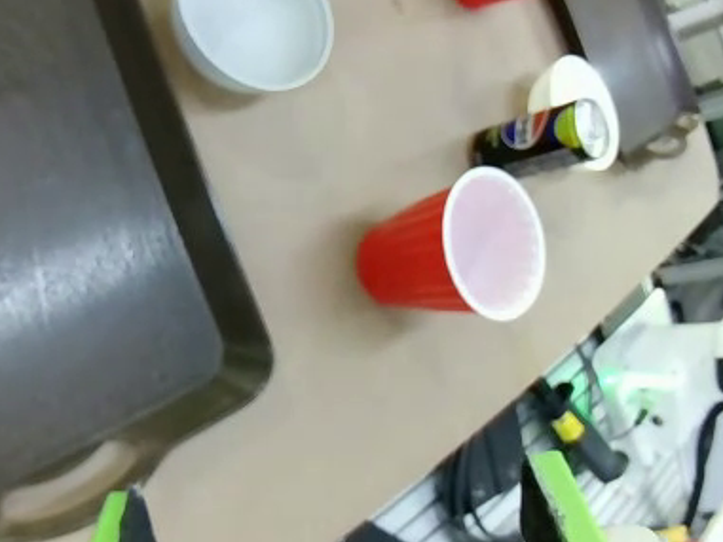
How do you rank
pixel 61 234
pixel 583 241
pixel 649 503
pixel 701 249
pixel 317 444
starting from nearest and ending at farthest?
pixel 61 234, pixel 317 444, pixel 583 241, pixel 649 503, pixel 701 249

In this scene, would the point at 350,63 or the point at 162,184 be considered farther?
the point at 350,63

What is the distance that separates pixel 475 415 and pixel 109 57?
402mm

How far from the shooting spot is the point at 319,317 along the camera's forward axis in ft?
1.625

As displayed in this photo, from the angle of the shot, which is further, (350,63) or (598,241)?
(598,241)

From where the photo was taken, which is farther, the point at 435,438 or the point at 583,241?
the point at 583,241

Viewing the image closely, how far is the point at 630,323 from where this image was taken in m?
0.946

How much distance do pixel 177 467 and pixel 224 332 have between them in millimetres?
94

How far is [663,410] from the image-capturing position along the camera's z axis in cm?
90.0

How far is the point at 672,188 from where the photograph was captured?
2.789ft

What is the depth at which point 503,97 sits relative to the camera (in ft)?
2.117

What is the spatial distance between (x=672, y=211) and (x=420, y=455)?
1.734 feet

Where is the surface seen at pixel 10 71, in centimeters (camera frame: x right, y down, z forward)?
(-20.7, -11.8, 35.9)

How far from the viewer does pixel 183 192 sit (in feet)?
1.387

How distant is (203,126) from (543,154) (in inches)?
10.58

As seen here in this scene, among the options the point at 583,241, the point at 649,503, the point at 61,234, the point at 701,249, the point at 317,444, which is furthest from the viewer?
the point at 701,249

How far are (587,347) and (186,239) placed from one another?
2.124 feet

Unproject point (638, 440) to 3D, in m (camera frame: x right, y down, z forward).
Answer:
(0.409, 0.251, 0.940)

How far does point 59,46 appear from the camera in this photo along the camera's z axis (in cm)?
38.2

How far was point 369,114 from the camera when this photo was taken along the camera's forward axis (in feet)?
1.777

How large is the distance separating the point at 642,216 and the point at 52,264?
0.669 m

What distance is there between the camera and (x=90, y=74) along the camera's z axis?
1.302 ft

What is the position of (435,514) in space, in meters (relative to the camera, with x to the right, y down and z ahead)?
(0.088, 0.276, 0.749)
